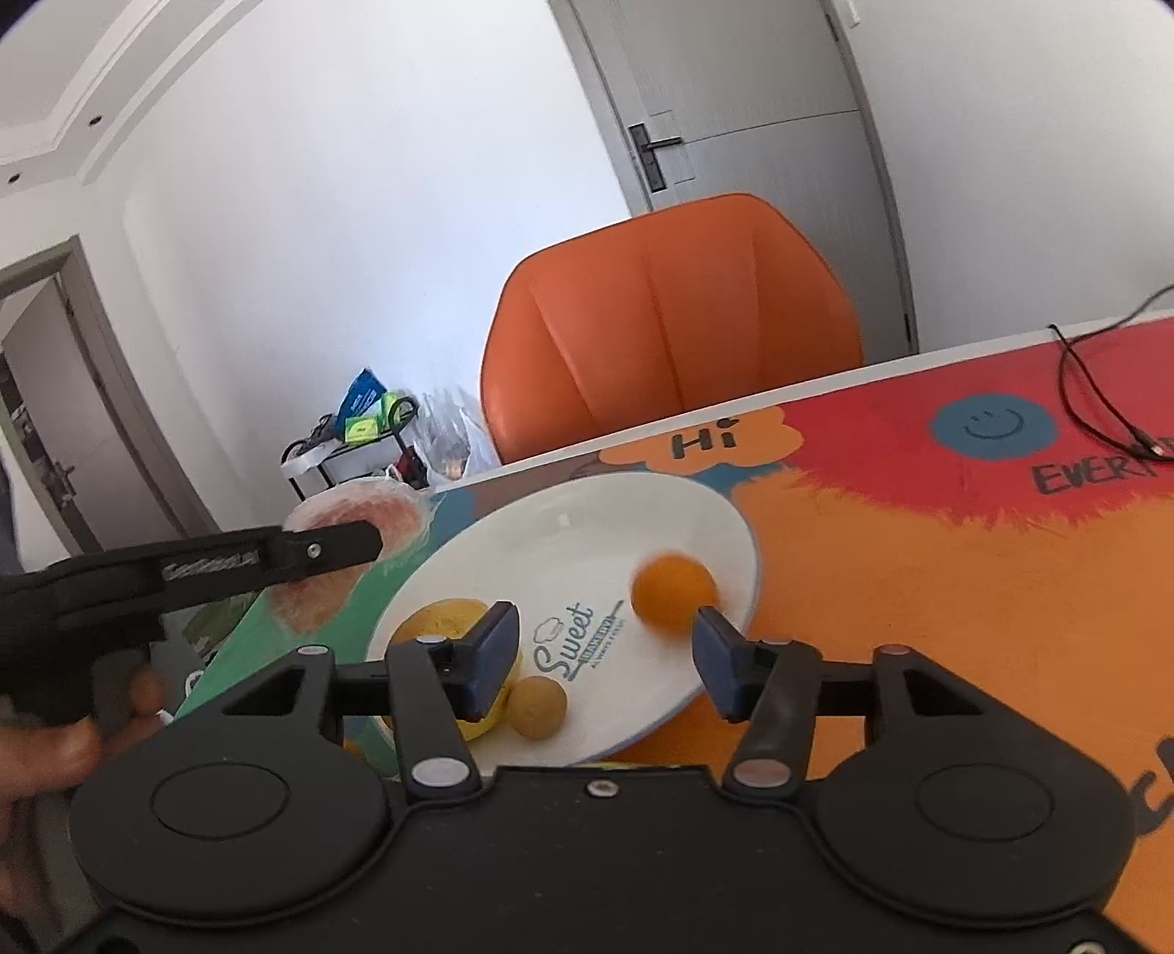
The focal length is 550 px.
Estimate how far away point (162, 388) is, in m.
1.988
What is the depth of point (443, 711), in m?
0.071
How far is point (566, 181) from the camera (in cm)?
157.3
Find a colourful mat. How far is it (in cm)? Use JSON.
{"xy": [954, 588], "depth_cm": 21.3}
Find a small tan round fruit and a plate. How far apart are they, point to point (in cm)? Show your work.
Small tan round fruit: pixel (538, 707), depth ≈ 21.2 cm
Plate: pixel (588, 529), depth ≈ 32.2 cm
Offset in the image plane ≈ 6.8 cm
Depth offset = 32.2 − 21.2 = 11.0 cm
Straight-line distance = √(offset in the image plane² + depth offset²) = √(6.8² + 11.0²) = 12.9 cm
